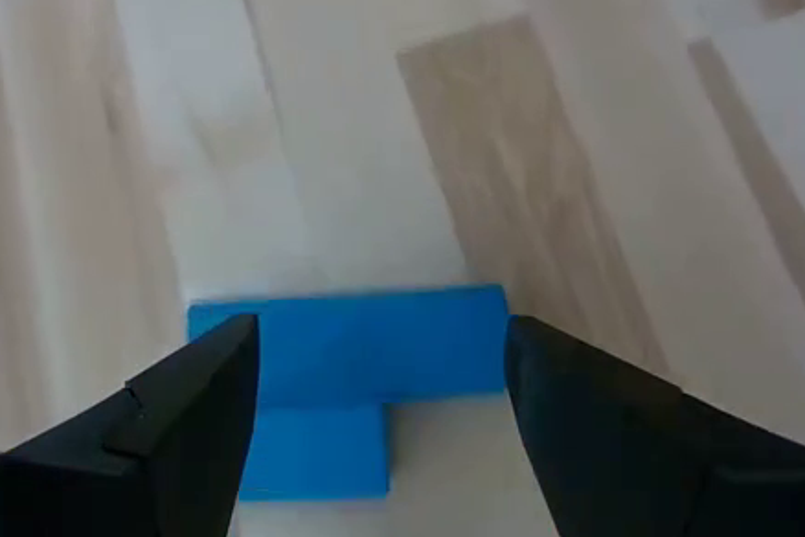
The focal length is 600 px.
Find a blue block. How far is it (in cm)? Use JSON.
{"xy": [317, 460], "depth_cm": 15.9}
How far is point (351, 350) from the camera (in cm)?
16.4
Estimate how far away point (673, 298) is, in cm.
17.5
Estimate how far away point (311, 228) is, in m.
0.187
